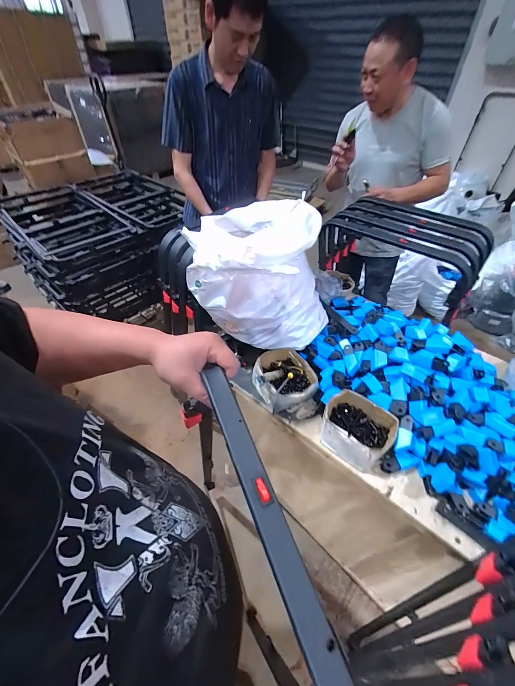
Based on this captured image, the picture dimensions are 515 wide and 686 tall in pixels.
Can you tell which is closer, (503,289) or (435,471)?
(435,471)

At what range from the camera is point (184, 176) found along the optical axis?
1269mm

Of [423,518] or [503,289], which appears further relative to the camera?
[503,289]

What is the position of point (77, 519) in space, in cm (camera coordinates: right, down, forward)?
(-13.2, 12.9, 21.8)

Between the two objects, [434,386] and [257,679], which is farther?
[257,679]

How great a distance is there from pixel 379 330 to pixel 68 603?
803 mm

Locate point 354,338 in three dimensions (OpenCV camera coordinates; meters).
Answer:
(0.277, -0.014, 0.853)

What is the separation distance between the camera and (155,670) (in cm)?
20.5

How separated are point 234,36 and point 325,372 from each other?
1.289 m

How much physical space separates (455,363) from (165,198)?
2.311m

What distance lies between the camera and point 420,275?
2026mm

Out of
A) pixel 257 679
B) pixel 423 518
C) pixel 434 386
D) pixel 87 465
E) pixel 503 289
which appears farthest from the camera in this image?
pixel 503 289

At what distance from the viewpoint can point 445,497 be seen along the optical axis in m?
0.646

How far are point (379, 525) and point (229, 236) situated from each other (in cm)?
84.8

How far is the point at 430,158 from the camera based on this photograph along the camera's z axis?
3.957 ft

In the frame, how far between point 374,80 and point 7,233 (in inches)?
92.70

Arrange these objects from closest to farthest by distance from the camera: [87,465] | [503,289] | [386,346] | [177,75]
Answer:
1. [87,465]
2. [386,346]
3. [177,75]
4. [503,289]

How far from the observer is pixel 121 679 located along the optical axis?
0.181 metres

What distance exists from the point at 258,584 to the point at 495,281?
7.702ft

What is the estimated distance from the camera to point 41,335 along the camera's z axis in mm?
404

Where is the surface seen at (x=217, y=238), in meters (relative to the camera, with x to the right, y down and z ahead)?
(-0.099, -0.260, 0.742)

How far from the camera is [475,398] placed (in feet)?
2.326

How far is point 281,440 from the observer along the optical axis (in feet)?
2.903
